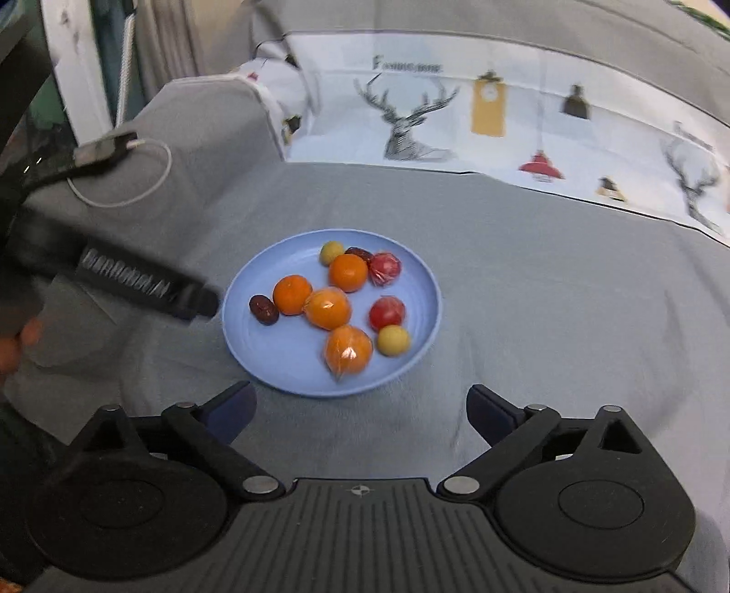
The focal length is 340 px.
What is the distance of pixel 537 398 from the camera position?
0.252 m

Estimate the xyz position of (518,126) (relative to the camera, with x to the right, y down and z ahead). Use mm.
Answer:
(282, -324, 510)

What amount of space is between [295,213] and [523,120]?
44.0 cm

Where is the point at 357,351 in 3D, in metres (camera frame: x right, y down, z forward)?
(-0.004, 0.036, 0.266)

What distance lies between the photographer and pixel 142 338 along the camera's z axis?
1.016 ft

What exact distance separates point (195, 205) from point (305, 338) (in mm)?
237

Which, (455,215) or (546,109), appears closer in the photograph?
(455,215)

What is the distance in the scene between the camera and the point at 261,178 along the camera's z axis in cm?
50.4

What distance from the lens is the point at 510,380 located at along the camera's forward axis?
0.877 ft

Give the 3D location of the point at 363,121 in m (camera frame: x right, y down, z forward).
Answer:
(0.001, -0.346, 0.575)

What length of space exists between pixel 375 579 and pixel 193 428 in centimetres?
6.0

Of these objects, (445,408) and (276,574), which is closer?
(276,574)

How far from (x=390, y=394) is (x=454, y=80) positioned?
561mm

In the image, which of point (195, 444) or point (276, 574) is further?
point (195, 444)

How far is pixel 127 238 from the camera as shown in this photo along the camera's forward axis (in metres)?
0.289

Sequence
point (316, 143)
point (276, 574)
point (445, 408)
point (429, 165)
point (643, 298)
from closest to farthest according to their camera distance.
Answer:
point (276, 574), point (445, 408), point (643, 298), point (429, 165), point (316, 143)

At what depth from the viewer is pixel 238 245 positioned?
40.9cm

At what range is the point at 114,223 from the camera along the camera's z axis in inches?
10.64

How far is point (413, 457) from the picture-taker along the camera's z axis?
23.0cm

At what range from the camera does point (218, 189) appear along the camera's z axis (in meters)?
0.422

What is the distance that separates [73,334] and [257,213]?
11.76 inches

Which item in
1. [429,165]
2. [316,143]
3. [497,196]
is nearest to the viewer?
[497,196]

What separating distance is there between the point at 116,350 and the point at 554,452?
368 mm
